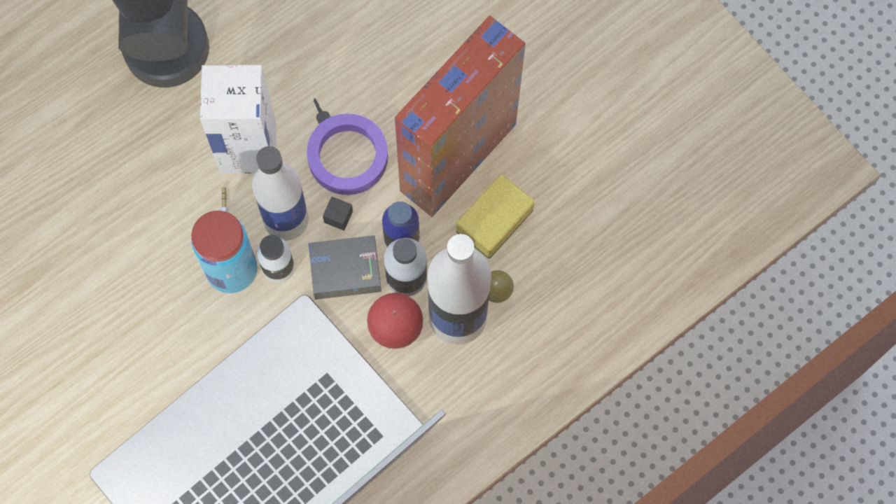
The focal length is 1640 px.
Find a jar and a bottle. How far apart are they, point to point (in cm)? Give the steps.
Jar: pixel (224, 251), depth ≈ 200.7 cm
Bottle: pixel (458, 292), depth ≈ 192.9 cm
Gap in the image plane ≈ 29.1 cm
Depth gap = 200.7 − 192.9 = 7.8 cm
Distance = √(gap in the image plane² + depth gap²) = √(29.1² + 7.8²) = 30.1 cm
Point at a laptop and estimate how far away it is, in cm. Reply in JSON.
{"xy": [269, 425], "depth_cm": 208.0}
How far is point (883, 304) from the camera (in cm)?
156.9
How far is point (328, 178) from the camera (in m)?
2.17
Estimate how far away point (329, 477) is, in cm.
206.1
